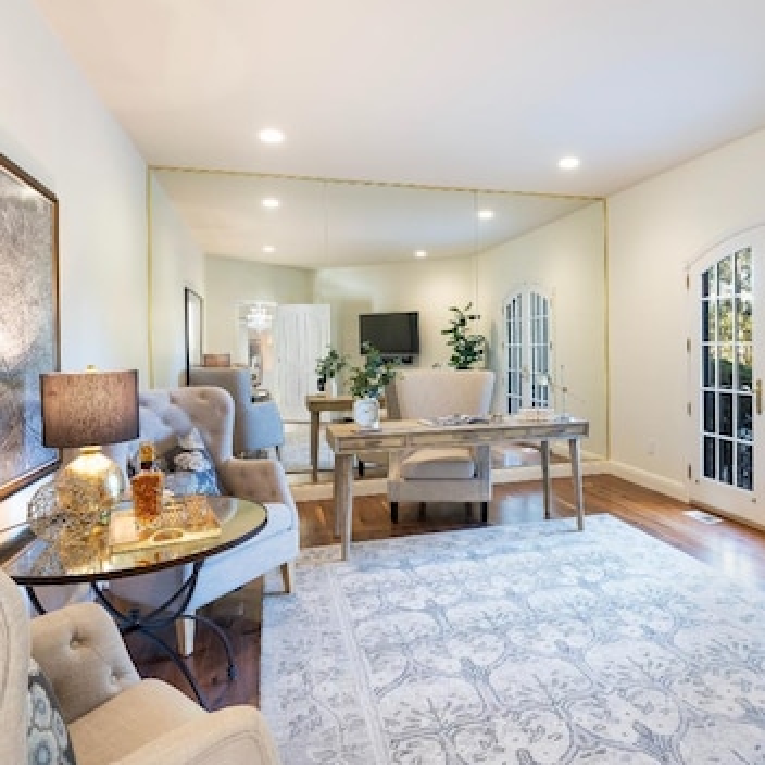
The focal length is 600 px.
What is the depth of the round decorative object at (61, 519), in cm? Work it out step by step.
Edges: (32, 495), (91, 531)
True span ≈ 22.9 cm
Span in the image = sqrt((91 - 32)^2 + (531 - 495)^2) = 69 px
Depth = focal length * true span / span in the image = 600 * 22.9 / 69 = 199.1 cm
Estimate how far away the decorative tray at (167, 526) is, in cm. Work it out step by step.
Edges: (108, 531), (217, 513)
True span ≈ 35.9 cm
Span in the image = sqrt((217 - 108)^2 + (531 - 513)^2) = 110 px
Depth = focal length * true span / span in the image = 600 * 35.9 / 110 = 195.8 cm
